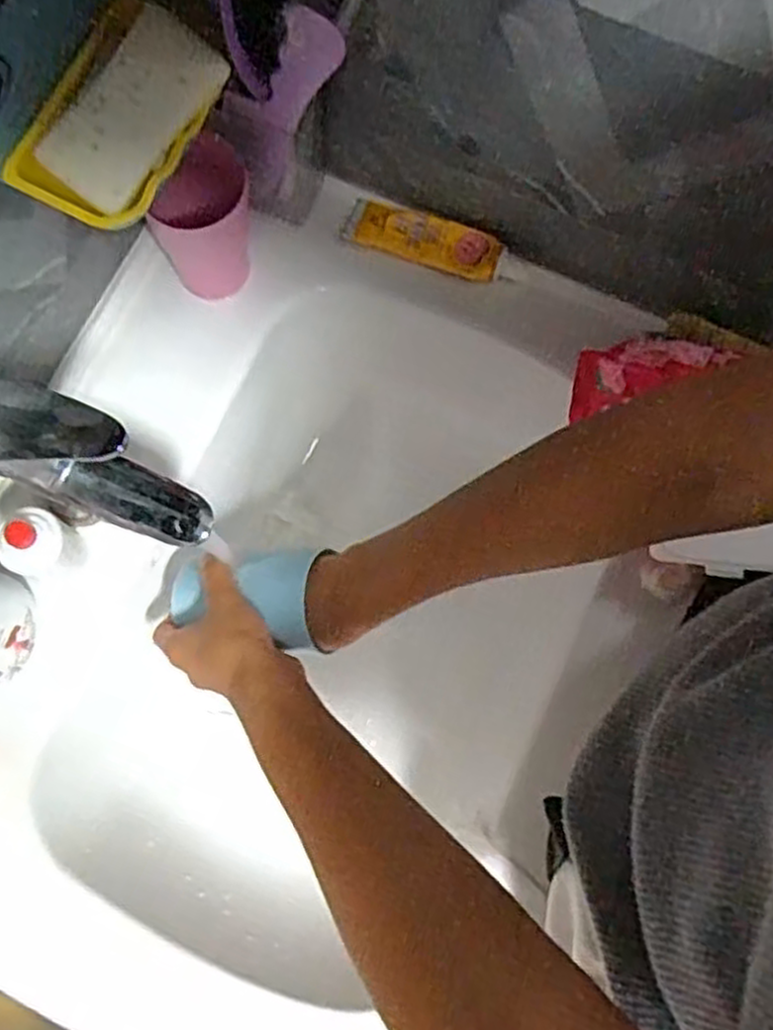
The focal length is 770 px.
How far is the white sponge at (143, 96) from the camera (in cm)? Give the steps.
Edges: (195, 33), (73, 196)
Real span: about 10.8 cm
Span in the image = sqrt((195 - 73)^2 + (196 - 33)^2) = 204 px
Depth = focal length * real span / span in the image = 770 * 10.8 / 204 = 40.8 cm
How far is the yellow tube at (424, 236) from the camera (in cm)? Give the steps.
Edges: (349, 216), (498, 265)
Real span: about 11.8 cm
Span in the image = sqrt((498 - 349)^2 + (265 - 216)^2) = 157 px
Depth = focal length * real span / span in the image = 770 * 11.8 / 157 = 57.9 cm
